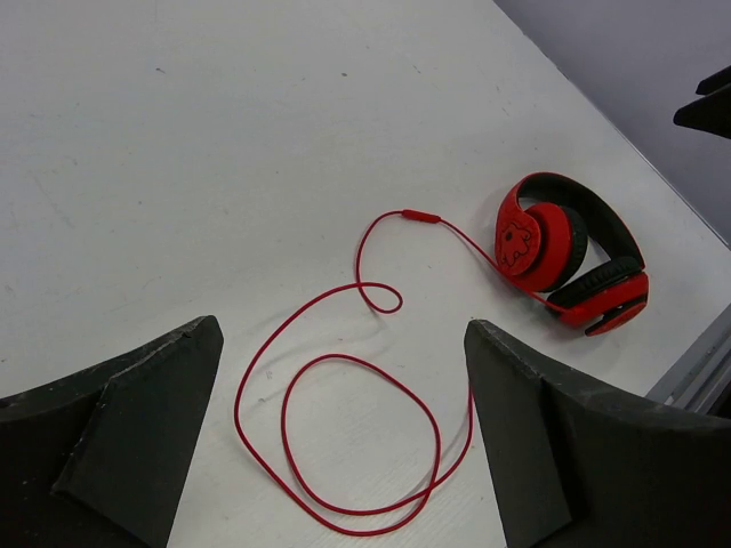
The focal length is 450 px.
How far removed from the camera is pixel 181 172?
0.40 metres

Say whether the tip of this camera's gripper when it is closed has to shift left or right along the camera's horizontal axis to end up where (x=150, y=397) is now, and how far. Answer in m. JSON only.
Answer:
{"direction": "left", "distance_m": 0.042}

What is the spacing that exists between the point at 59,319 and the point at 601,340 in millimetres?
492

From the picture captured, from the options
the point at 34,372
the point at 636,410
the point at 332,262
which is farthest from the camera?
the point at 332,262

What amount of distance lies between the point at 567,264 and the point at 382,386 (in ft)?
0.65

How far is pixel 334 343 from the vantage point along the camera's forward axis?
371 millimetres

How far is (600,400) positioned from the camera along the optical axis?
0.08 m

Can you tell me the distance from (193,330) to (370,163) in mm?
382

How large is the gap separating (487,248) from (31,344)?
407 mm

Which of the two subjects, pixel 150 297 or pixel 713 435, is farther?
pixel 150 297

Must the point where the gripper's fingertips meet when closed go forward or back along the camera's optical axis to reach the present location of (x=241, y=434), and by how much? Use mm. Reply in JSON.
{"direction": "forward", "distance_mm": 165}

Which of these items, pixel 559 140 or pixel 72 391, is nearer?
pixel 72 391

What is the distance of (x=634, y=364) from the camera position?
46.5 cm

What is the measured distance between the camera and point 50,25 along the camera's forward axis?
0.43m

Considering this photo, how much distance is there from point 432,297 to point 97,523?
36.2 centimetres

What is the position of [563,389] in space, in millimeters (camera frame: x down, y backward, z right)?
(21, -85, 39)

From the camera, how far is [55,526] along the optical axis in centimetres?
7.5

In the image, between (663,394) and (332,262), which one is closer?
(332,262)

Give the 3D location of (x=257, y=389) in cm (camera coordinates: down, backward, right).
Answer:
(8.3, -33.4, -7.4)

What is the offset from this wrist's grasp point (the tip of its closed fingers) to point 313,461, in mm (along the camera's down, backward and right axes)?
(116, -173, -26)

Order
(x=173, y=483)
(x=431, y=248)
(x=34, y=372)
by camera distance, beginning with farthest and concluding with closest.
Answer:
(x=431, y=248), (x=34, y=372), (x=173, y=483)

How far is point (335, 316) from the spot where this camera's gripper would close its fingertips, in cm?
23.4

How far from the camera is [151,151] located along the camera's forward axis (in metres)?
0.40

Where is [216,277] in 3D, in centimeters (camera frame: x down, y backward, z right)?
(0.0, -36.5, -11.4)

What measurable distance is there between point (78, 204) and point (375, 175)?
0.902 feet

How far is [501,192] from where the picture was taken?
52.6 cm

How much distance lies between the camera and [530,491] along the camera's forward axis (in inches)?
3.72
